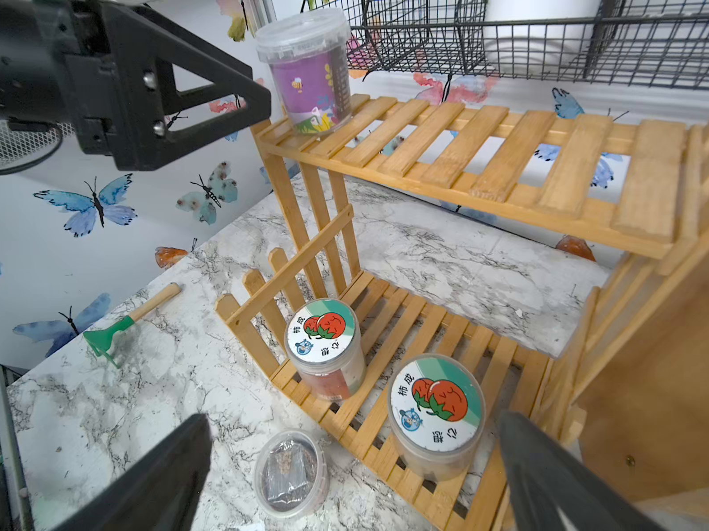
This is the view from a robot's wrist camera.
Question: Which is further into the scene, pixel column 125, row 200 or pixel column 104, row 503?
Answer: Depth comparison of pixel column 125, row 200 and pixel column 104, row 503: the farther is pixel column 125, row 200.

Question: What's the depth of pixel column 457, row 475 in this frame (centimeters)?
Answer: The estimated depth of pixel column 457, row 475 from the camera is 29.3 centimeters.

Question: which is nearer, pixel column 276, row 126 or pixel column 137, row 121
Answer: Measured from the camera, the closer of pixel column 276, row 126 and pixel column 137, row 121 is pixel column 137, row 121.

Question: What's the camera depth reading for pixel column 1, row 296 (centimeters)?
Answer: The distance from the camera to pixel column 1, row 296 is 48.0 centimeters.

Question: How far is pixel column 583, row 346 from me, looking through this camera (centimeters)?
Answer: The estimated depth of pixel column 583, row 346 from the camera is 23.5 centimeters.

Question: What is the direct line distance between pixel column 1, row 296 and pixel column 457, row 475 (centimeters)?
Answer: The distance from pixel column 1, row 296 to pixel column 457, row 475 is 72.8 centimeters.

